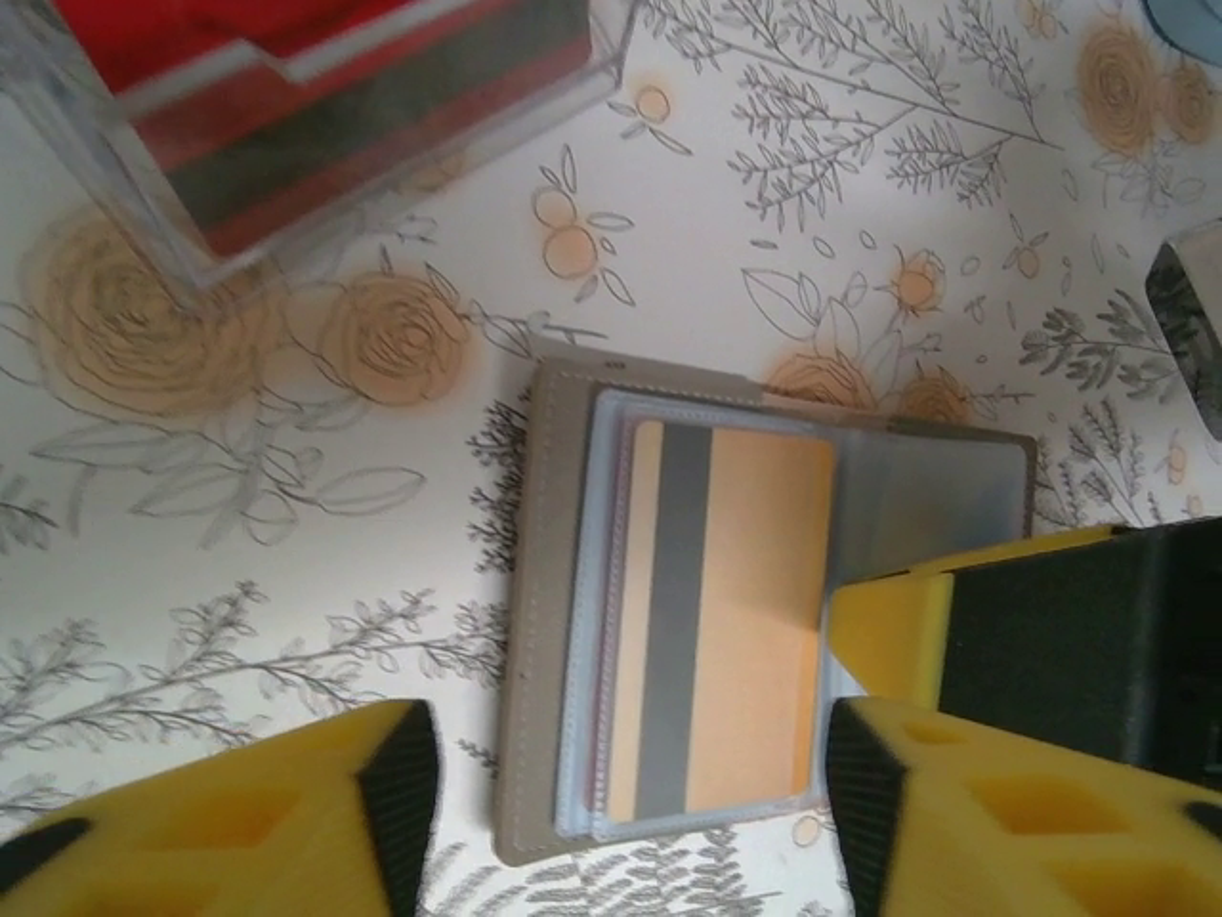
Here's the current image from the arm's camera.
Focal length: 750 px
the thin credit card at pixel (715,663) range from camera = 6.6 inches
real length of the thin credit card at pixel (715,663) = 3.4 inches
